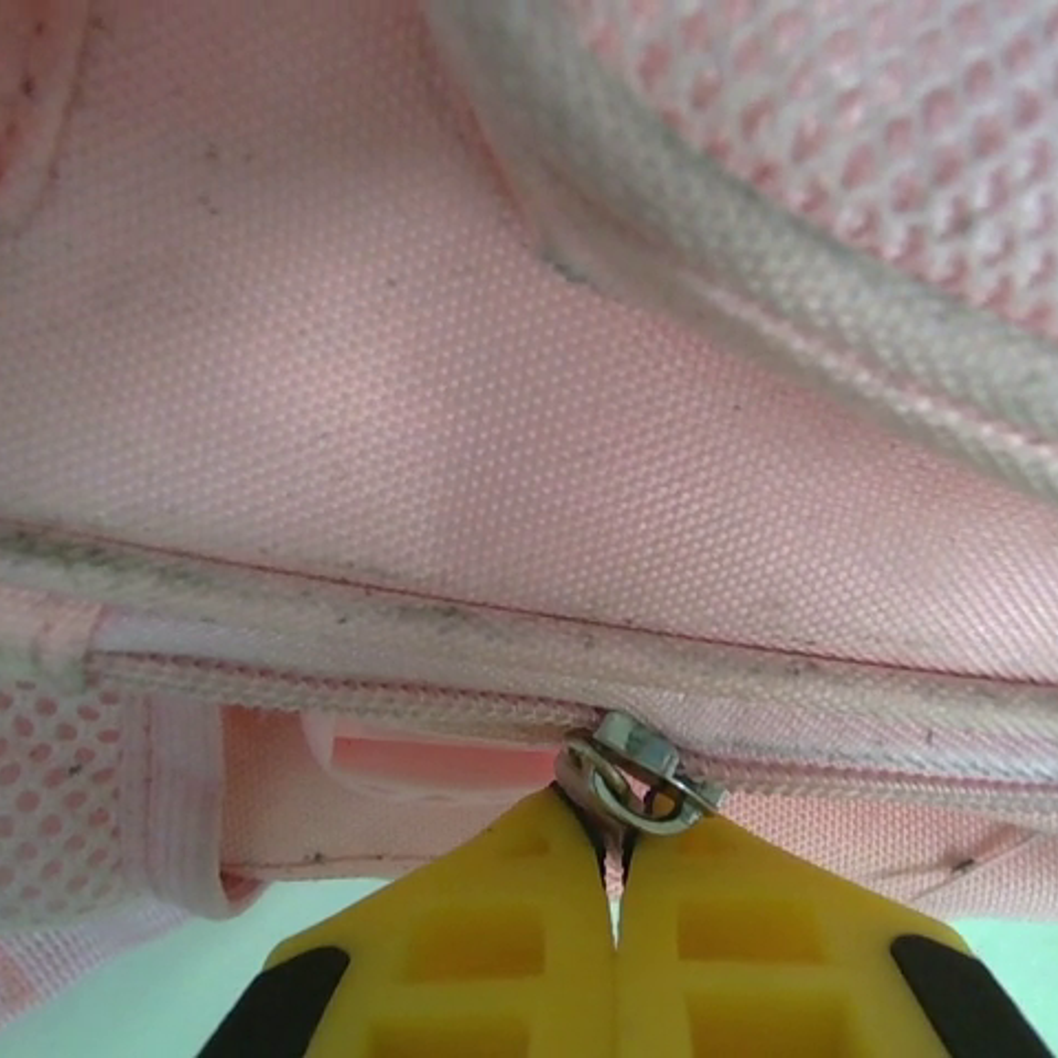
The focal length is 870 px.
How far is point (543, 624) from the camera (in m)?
0.071
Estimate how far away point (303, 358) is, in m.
0.061
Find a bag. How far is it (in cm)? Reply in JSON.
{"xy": [349, 452], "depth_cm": 6.3}
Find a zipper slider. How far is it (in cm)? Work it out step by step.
Position in the image: (618, 759)
Edge pixels: (584, 730), (684, 830)
Size in the image = sqrt((684 - 584)^2 + (830 - 730)^2) = 141 px
Real size: about 1.3 cm
Depth = focal length * real size / size in the image = 870 * 1.3 / 141 = 8.0 cm
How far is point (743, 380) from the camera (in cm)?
6.6
